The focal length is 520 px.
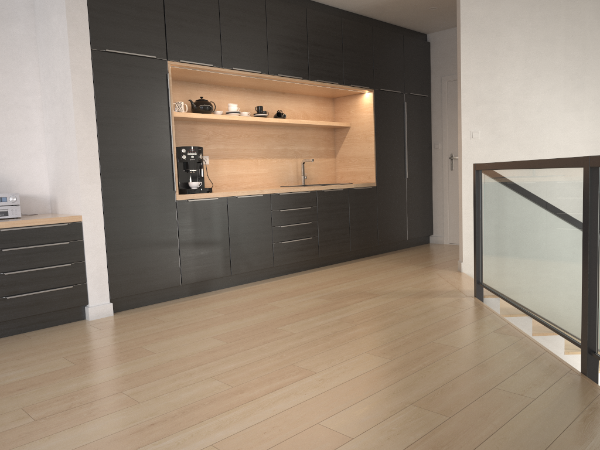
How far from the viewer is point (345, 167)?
624 cm

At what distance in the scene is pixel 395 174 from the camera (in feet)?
20.4

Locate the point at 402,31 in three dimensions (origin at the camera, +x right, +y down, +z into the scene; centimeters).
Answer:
(124, -234, 629)

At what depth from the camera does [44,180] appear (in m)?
4.01

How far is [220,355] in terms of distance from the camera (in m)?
2.85

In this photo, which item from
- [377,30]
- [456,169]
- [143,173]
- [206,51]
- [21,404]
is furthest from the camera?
[456,169]

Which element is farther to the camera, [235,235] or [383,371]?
[235,235]

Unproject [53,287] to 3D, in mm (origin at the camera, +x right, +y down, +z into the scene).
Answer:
(-1669, 423, 3520)

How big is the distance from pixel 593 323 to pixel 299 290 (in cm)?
243

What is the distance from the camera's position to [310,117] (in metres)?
6.01

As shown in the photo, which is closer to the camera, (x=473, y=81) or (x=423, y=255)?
(x=473, y=81)

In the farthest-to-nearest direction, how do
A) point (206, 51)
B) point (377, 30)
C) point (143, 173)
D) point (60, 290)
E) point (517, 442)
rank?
point (377, 30)
point (206, 51)
point (143, 173)
point (60, 290)
point (517, 442)

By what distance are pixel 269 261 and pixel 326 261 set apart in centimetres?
85

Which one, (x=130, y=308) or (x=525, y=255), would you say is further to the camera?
(x=130, y=308)

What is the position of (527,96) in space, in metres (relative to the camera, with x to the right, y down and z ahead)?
(2.06, -1.16, 4.71)

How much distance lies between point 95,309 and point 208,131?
2.09 metres

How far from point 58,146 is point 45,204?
0.50 meters

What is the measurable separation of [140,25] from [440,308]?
9.89ft

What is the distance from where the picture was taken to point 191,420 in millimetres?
2093

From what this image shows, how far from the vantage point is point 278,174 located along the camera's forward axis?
5.70m

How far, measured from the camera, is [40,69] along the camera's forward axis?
155 inches

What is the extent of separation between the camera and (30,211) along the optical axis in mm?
3947

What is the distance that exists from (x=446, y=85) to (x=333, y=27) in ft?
6.31
